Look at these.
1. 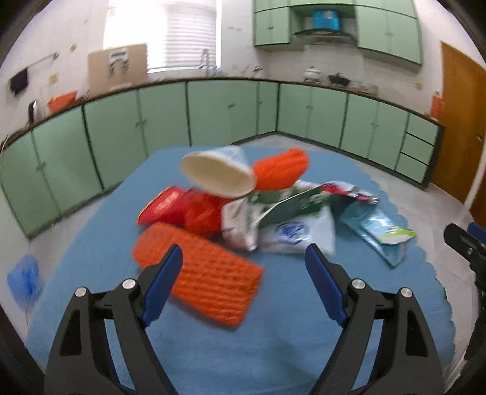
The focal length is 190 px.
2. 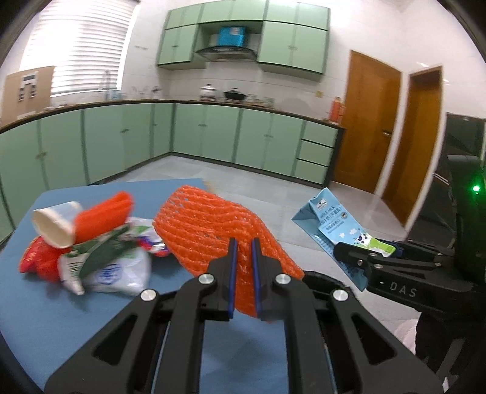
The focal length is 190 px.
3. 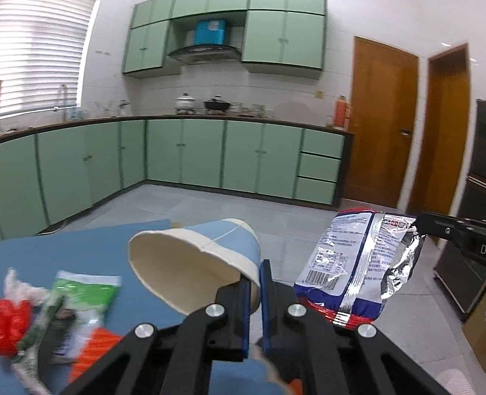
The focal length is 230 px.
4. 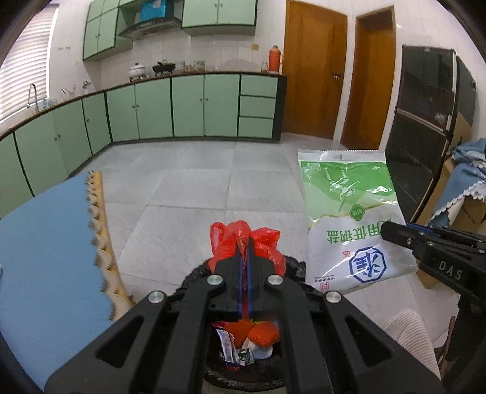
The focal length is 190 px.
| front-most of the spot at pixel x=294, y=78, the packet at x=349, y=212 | The packet at x=349, y=212 |
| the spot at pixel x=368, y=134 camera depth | 189 centimeters |
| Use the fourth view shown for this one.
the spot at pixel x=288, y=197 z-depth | 119 centimeters |
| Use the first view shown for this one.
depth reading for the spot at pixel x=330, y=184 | 24 centimeters |
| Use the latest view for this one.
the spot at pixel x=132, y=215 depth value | 96 centimeters |
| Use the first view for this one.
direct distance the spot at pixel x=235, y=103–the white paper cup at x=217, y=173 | 186 centimeters |
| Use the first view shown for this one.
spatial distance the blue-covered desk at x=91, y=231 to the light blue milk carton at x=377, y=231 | 44 centimeters |
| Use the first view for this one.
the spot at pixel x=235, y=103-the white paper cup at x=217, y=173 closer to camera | The white paper cup at x=217, y=173 |
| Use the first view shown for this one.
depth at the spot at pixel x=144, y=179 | 37 centimeters |
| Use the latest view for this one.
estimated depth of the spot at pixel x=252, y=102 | 175 centimeters |
